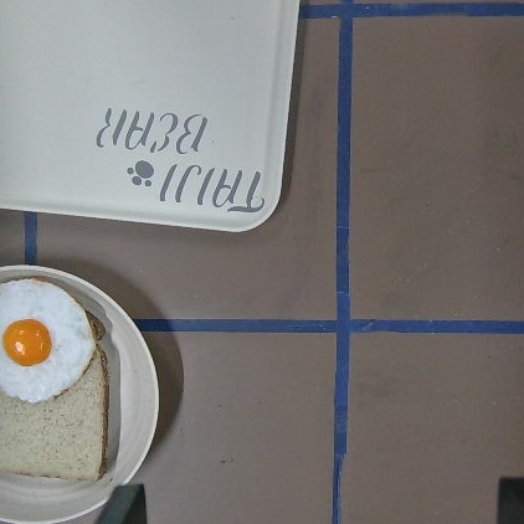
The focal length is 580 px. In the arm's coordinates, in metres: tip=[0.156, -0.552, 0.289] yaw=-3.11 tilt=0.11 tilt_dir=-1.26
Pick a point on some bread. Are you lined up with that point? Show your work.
Bread: at (54, 437)
Going straight down, the gripper lands at: (304, 358)
Gap right in the image ~ -0.196 m
Gap up in the image ~ -0.055 m
Image right, in the arm's axes = (cos(yaw), sin(yaw)) = (cos(-3.11), sin(-3.11)) = (-1.000, -0.032)
Image up, in the arm's axes = (-sin(yaw), cos(yaw)) = (0.032, -1.000)
Move = gap right * image right + gap up * image up = -0.196 * (-1.000, -0.032) + (-0.055) * (0.032, -1.000) = (0.194, 0.061) m
Goal = tip + move = (0.156, -0.552) + (0.194, 0.061) = (0.350, -0.491) m
Length of the move = sqrt(0.194**2 + 0.061**2) = 0.203 m
Lined up (within 0.02 m)? 0.203 >= 0.02, so no
